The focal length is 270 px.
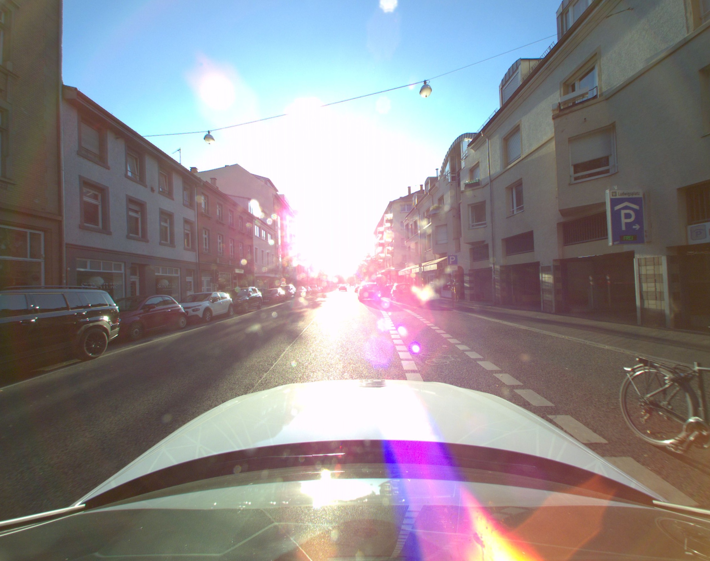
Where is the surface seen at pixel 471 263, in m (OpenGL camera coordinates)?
(8.06, 1.12, -19.18)

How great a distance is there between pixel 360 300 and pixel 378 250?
1952 inches

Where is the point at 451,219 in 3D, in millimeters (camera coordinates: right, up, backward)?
(7647, 4935, -22170)

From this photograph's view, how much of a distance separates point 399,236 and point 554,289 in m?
38.4

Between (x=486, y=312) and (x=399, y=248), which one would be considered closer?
(x=486, y=312)

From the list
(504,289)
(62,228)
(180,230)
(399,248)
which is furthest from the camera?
(399,248)

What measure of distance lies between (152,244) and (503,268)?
66.8ft

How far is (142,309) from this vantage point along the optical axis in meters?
9.13

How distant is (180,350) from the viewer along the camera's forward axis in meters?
6.82

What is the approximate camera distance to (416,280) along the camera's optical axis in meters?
34.7

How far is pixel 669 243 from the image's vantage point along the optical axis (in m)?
7.30

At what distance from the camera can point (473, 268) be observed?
62.3 ft

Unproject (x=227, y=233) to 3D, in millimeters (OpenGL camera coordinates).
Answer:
(-12555, 4273, -25122)

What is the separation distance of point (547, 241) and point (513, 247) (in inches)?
163

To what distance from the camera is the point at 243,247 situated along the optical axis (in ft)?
94.6

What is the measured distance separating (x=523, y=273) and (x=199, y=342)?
16.8 meters

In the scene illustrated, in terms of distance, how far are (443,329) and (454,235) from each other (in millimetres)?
15227

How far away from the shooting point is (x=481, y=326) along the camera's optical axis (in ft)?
29.8

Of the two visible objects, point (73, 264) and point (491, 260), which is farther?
point (491, 260)

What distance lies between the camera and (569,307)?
11.6 metres

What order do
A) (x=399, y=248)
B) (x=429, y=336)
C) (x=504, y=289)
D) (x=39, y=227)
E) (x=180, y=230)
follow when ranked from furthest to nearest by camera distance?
1. (x=399, y=248)
2. (x=180, y=230)
3. (x=504, y=289)
4. (x=39, y=227)
5. (x=429, y=336)

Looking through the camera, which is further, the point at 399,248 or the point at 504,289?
the point at 399,248

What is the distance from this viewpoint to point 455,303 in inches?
706
